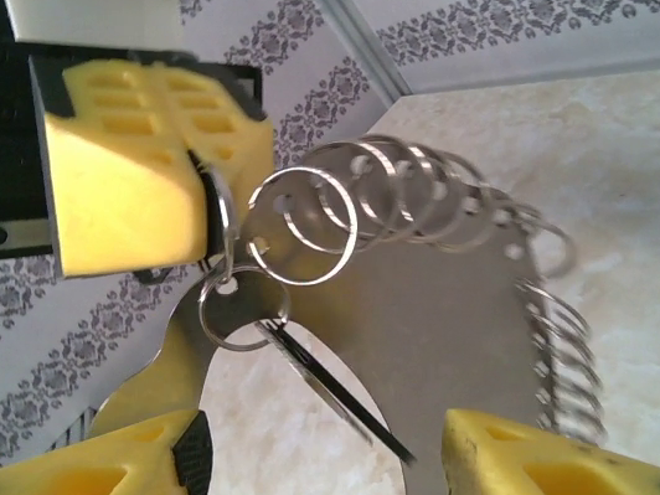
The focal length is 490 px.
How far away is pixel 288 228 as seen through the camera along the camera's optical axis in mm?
109

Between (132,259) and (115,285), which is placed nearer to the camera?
(132,259)

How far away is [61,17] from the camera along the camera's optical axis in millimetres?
142

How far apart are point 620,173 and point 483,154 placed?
167 millimetres

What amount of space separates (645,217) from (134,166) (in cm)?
37.0

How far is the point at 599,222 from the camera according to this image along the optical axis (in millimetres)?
374

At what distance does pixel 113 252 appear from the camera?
0.099m

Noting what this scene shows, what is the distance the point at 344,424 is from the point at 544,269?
200mm

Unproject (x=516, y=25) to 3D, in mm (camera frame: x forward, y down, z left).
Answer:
(584, -266, -223)

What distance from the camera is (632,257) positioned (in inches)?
13.24

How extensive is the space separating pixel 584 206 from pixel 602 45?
0.237 metres

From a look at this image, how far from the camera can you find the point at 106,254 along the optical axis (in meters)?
0.099

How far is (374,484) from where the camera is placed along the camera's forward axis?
1.115 ft

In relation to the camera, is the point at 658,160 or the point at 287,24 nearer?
the point at 658,160

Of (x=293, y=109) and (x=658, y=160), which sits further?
(x=293, y=109)

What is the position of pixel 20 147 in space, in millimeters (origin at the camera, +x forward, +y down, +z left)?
(140, -29, 90)

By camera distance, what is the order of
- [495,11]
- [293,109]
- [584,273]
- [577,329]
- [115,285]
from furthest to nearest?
1. [293,109]
2. [115,285]
3. [495,11]
4. [584,273]
5. [577,329]

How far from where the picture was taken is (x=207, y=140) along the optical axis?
0.106m

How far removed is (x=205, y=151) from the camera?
0.101m

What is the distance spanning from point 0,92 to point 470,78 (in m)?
0.686

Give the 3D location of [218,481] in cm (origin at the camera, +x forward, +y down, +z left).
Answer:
(44.1, 21.5, 10.2)

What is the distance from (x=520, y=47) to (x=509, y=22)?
35 millimetres

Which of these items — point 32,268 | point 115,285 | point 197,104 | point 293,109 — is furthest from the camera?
point 293,109
